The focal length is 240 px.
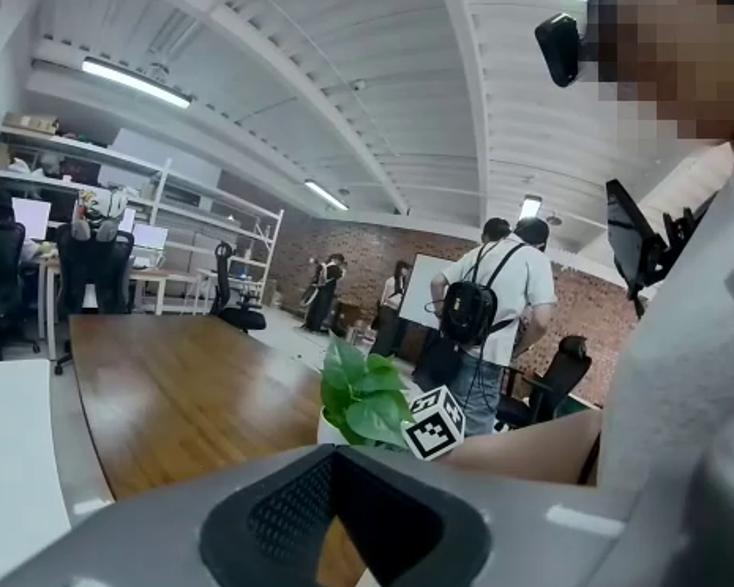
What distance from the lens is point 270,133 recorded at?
9.810ft

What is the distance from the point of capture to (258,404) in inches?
17.09

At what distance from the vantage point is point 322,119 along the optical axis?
227.2 centimetres

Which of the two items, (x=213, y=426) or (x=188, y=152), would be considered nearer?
(x=213, y=426)

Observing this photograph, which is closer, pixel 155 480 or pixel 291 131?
pixel 155 480

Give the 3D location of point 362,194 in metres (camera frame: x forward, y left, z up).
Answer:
(4.583, 0.063, 1.920)

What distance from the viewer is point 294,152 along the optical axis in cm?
348.9

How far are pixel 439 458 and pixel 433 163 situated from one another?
11.296 feet

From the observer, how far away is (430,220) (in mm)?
4424

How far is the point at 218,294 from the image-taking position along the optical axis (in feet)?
6.737

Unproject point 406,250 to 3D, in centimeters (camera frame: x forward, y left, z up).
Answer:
(453.5, -74.1, 81.6)

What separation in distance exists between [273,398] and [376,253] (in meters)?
4.363

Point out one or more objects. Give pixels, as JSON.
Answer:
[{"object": "plant", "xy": [363, 393]}]

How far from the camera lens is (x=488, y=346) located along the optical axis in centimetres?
101.6

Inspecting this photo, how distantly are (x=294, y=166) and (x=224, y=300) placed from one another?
112.17 inches

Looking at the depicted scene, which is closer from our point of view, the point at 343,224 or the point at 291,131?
the point at 291,131

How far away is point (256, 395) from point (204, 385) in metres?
0.119

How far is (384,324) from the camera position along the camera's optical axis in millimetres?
3411
